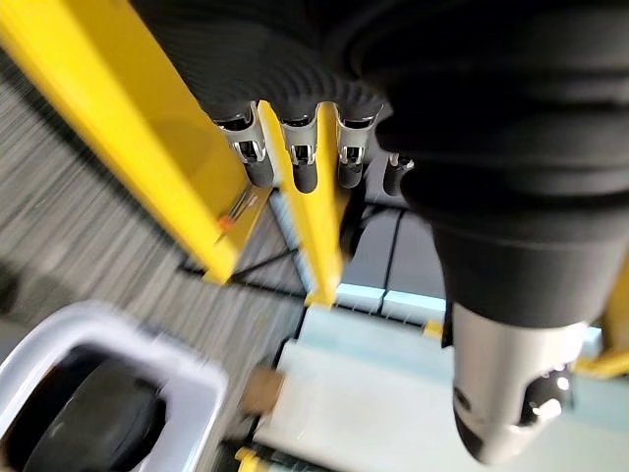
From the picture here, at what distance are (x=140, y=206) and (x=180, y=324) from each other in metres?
0.463

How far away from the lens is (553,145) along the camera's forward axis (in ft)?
0.146

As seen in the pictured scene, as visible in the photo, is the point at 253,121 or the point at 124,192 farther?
the point at 124,192

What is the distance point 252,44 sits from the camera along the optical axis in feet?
0.232

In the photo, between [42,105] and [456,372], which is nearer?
[456,372]

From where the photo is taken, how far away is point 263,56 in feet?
0.243

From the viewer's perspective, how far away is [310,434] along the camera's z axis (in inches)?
70.94

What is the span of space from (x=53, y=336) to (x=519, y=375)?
1.162ft

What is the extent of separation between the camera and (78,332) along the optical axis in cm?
29.6

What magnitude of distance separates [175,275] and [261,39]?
1137 mm

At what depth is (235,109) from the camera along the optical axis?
0.106 m

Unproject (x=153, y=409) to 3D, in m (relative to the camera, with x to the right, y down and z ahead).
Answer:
(-0.282, 0.263, 0.520)

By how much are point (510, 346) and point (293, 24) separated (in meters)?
0.080

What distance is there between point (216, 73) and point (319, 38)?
0.035m

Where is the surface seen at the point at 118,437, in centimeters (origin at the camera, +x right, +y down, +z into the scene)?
(-30.0, 27.1, 45.5)

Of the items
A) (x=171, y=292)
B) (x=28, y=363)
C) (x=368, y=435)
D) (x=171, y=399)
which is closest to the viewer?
(x=28, y=363)

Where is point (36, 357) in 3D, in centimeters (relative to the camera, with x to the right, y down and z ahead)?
(-24.6, 9.0, 26.5)

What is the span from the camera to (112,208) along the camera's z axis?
820 mm

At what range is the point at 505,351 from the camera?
6.5 centimetres

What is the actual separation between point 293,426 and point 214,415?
1.431m

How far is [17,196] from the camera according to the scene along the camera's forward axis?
2.009 ft

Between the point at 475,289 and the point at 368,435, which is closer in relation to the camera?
the point at 475,289

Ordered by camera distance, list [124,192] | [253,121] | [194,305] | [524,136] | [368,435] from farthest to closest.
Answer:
[368,435] > [194,305] > [124,192] > [253,121] > [524,136]
